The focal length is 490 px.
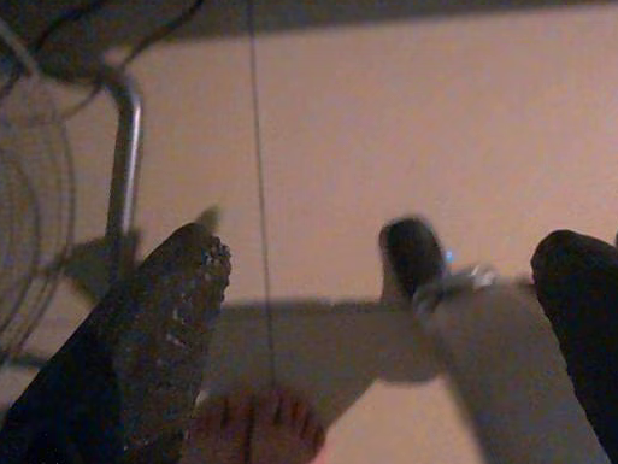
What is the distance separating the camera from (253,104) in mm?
661

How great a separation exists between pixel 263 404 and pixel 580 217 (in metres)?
0.488

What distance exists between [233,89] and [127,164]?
17.2cm

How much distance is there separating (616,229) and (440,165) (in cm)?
24.3

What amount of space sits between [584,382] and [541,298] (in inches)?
0.82

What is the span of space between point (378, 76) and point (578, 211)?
12.45 inches

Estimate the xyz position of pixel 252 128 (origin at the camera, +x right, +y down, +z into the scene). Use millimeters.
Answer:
(-76, -140, 663)

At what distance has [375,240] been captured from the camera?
0.649 meters

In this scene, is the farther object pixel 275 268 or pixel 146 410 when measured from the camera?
pixel 275 268

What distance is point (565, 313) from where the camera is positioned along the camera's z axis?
3.50 inches

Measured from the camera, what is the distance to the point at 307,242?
0.662 metres

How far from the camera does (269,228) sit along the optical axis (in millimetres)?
667

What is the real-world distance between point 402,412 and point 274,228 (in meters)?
0.302

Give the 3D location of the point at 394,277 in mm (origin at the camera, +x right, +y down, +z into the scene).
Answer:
(114, 61, 647)

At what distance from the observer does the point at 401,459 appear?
659mm

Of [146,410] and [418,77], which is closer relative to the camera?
[146,410]

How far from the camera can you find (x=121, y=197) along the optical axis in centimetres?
66.8

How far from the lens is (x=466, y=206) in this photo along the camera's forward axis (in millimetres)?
631

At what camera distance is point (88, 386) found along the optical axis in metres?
0.063

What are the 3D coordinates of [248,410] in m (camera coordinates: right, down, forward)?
(-0.081, 0.241, 0.672)
